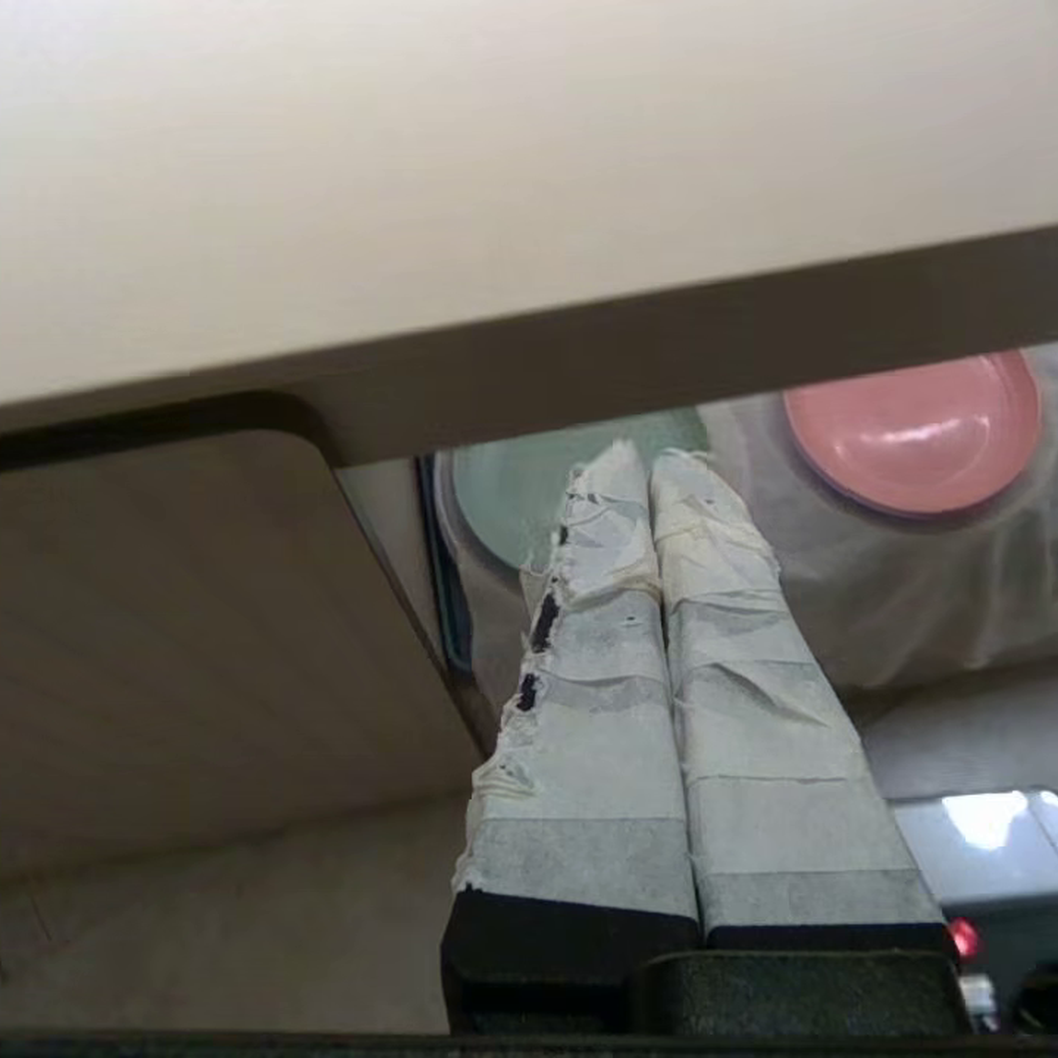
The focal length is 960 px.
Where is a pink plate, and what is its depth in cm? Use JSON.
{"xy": [914, 435], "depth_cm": 73.1}
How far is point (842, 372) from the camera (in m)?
0.36
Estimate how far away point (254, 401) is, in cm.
31.6
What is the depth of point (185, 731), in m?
0.63
